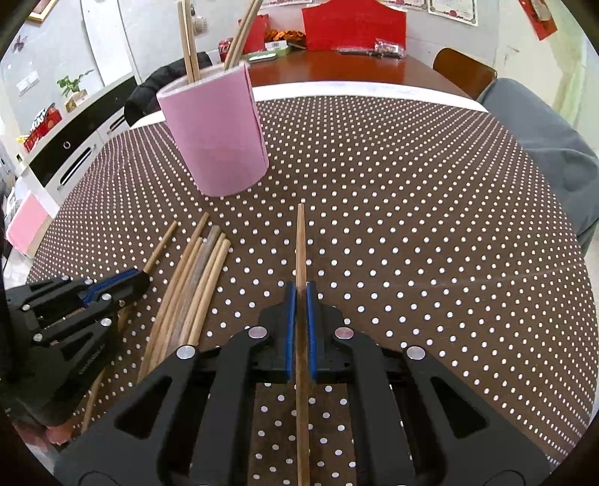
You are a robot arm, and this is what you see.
[INFO] depth order pixel 190,140 vs pixel 362,53 - farther: Pixel 362,53.
[INFO] farther from lens, pixel 283,183 or pixel 379,80: Pixel 379,80.
[INFO] 3D distance between pixel 190,140 and pixel 362,53: 79.8 cm.
[INFO] pixel 241,148 camera range: 17.9 cm.
[INFO] camera range to pixel 175,310: 13.6 cm.
[INFO] viewer distance to pixel 114,319: 9.9 cm.
[INFO] Euclidean distance pixel 283,183 to pixel 114,319: 17.3 cm.
